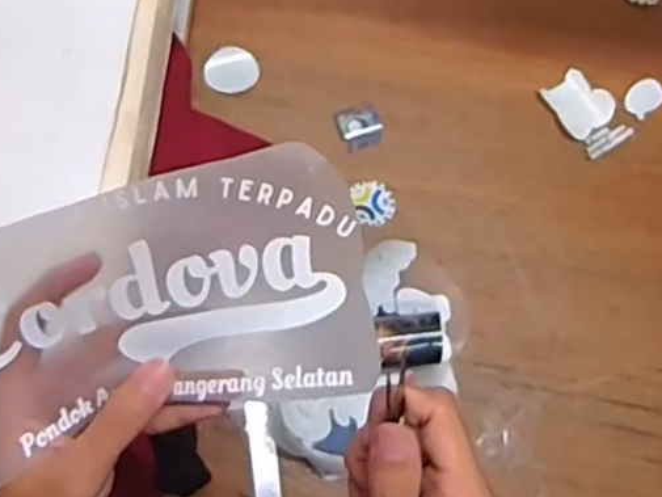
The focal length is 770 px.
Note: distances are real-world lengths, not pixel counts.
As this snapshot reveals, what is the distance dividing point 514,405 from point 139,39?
539 mm

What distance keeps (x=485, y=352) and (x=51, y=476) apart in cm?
61.2

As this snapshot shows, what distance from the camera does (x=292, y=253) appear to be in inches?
11.95

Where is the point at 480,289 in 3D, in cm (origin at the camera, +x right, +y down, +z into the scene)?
(15.8, 4.3, 87.5)

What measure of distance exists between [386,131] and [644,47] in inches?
13.50

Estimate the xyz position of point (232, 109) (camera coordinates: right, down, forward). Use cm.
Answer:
(-11.8, -16.2, 88.1)

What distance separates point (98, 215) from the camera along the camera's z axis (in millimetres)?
284

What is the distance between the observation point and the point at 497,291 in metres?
0.877

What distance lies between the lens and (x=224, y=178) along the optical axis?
0.286m

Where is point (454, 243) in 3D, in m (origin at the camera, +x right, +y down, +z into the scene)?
(0.132, -0.008, 0.887)

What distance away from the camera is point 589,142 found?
0.930 metres

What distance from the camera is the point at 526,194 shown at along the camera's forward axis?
0.909 meters

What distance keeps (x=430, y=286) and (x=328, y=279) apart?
20.55 inches

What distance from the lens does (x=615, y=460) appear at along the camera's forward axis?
84.7 centimetres

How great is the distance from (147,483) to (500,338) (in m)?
0.401

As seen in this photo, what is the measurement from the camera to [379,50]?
0.942 meters

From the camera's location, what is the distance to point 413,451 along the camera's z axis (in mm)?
309

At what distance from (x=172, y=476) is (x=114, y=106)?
368mm
